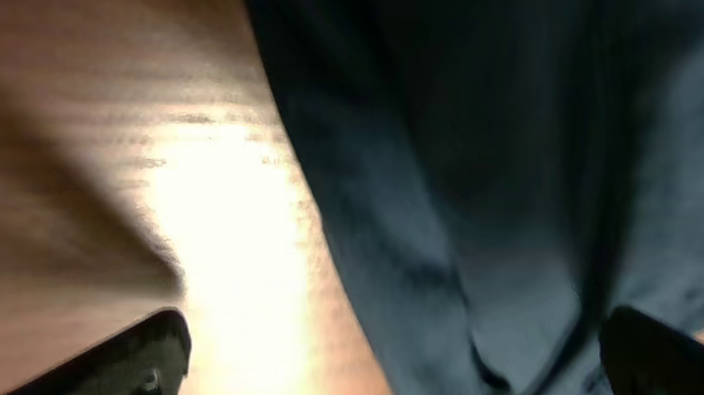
Teleop check — nudging the hand 20 mm forward, would it still be short of the navy cloth @ (527, 135)?
(A) Yes (B) No

A

Should you shift left or right to be lined up with the navy cloth @ (527, 135)?
(A) right (B) left

A

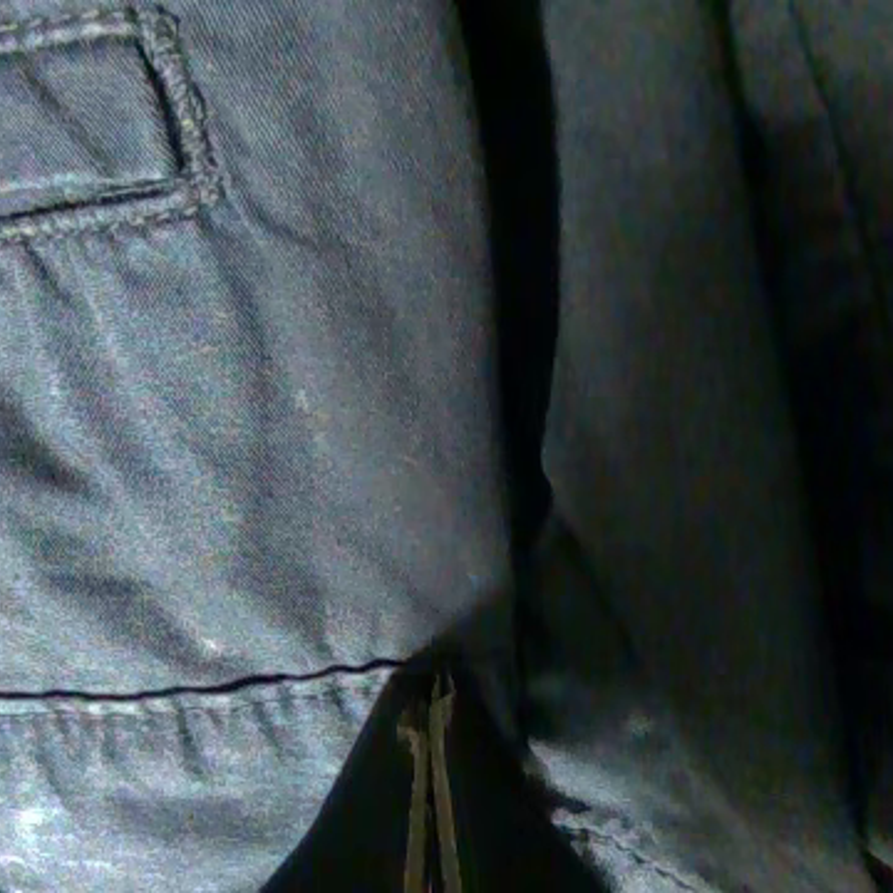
Teleop check — nudging the hand 20 mm forward, would it still be short of the dark fabric @ (11, 395)?
(A) No (B) Yes

B

Should you shift left or right to be lined up with the dark fabric @ (11, 395)?
(A) right (B) left

B

